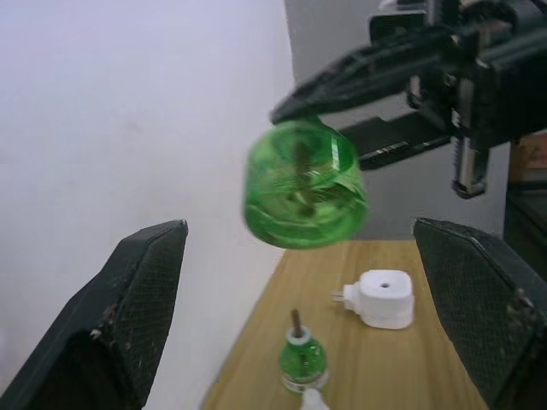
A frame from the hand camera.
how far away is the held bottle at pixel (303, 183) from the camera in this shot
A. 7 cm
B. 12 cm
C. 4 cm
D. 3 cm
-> B
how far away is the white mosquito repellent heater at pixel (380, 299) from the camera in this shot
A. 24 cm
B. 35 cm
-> B
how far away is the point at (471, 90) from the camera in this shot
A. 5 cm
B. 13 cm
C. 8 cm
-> B
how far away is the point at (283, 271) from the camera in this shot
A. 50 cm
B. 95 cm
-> A
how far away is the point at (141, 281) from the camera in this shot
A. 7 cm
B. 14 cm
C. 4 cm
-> A
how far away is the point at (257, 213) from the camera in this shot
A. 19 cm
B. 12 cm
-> B
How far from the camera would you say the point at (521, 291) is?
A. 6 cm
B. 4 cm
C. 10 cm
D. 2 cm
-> A
